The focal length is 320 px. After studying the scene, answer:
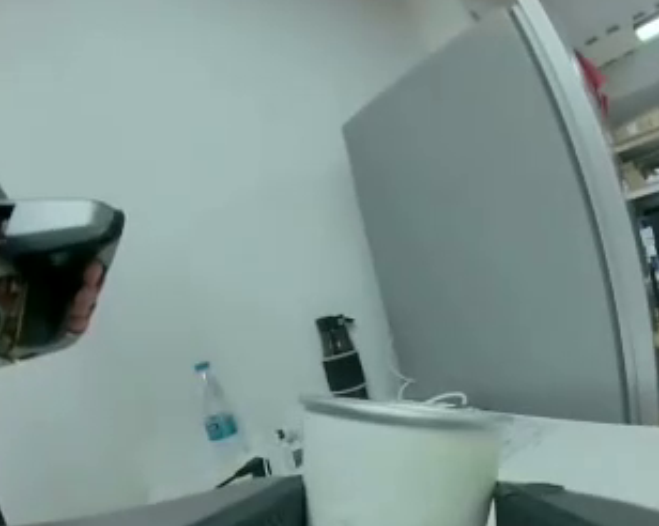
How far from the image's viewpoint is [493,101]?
1.728 ft

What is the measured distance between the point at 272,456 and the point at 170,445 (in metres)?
0.30

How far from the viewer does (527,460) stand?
0.31 m

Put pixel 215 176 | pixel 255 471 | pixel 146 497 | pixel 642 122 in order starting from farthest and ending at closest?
1. pixel 642 122
2. pixel 215 176
3. pixel 146 497
4. pixel 255 471

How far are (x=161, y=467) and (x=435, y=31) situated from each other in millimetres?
1808

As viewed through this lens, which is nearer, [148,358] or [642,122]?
[148,358]

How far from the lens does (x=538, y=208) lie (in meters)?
0.48

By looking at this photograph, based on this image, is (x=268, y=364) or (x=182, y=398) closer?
(x=182, y=398)

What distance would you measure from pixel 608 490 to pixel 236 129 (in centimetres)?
103.1

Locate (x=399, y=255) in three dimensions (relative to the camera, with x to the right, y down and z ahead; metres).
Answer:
(0.157, -0.020, 0.733)

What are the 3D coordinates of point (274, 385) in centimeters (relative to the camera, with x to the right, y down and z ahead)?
(-13.4, 28.0, 72.1)

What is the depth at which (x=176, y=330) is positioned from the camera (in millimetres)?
676

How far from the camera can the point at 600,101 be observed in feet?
1.71

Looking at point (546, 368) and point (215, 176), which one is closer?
point (546, 368)

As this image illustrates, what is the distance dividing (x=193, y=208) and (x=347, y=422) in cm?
78.0

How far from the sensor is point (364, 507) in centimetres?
6.8

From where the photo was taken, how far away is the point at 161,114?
79.5 centimetres

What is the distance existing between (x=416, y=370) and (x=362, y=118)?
633 millimetres

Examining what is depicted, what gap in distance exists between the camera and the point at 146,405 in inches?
23.89

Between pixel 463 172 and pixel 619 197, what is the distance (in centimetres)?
28.6

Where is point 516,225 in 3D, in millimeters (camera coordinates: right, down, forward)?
(322, -76, 510)

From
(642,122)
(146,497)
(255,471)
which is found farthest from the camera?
(642,122)

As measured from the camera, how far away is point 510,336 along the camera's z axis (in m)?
0.53
